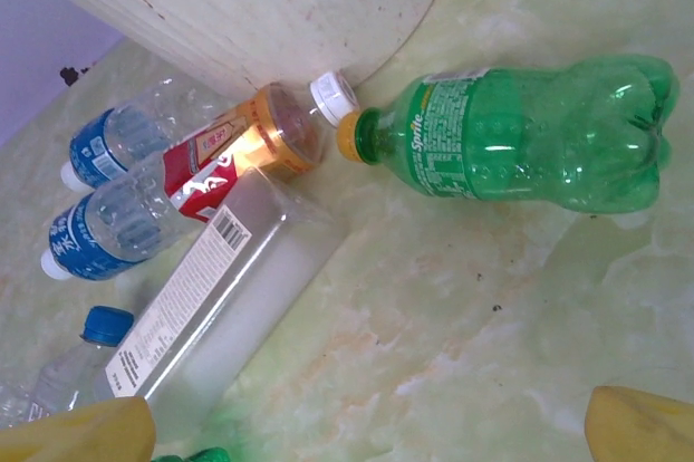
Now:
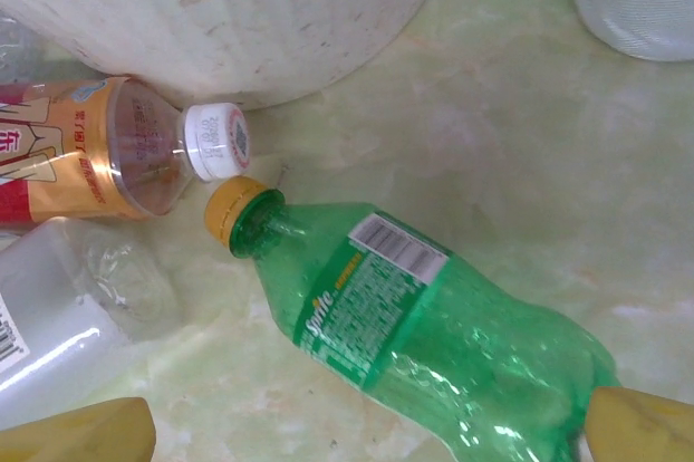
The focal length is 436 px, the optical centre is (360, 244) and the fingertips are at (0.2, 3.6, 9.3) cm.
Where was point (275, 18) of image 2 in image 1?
out of view
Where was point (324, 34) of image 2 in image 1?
out of view
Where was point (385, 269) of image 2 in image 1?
[451, 83]
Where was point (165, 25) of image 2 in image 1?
[284, 20]
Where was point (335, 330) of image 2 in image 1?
[430, 136]
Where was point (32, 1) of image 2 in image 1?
[220, 38]
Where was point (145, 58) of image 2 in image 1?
[279, 58]
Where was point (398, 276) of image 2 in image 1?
[460, 81]
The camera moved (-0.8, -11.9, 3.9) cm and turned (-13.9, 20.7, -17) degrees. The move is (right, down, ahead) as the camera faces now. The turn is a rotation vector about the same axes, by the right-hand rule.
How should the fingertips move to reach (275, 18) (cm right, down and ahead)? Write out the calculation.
Match in image 1: out of view, so can't triangulate
Depth by eye ≈ 14.6 cm
Right of the camera = (x - centre x) × depth / focal length = (275 - 360) × 14.6 / 436 = -2.8 cm
Down from the camera = (y - centre y) × depth / focal length = (18 - 244) × 14.6 / 436 = -7.6 cm
Offset = (right, down, depth) - fingertips = (-2.8, -7.6, 14.6) - (0.2, 3.6, 9.3) = (-3.0, -11.2, 5.3) cm
Would closing now pinch that exact spot? no
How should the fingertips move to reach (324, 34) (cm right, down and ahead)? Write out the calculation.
Match in image 1: out of view, so can't triangulate
Depth by eye ≈ 16.7 cm
Right of the camera = (x - centre x) × depth / focal length = (324 - 360) × 16.7 / 436 = -1.4 cm
Down from the camera = (y - centre y) × depth / focal length = (34 - 244) × 16.7 / 436 = -8.0 cm
Offset = (right, down, depth) - fingertips = (-1.4, -8.0, 16.7) - (0.2, 3.6, 9.3) = (-1.6, -11.6, 7.4) cm
Would closing now pinch that exact spot? no
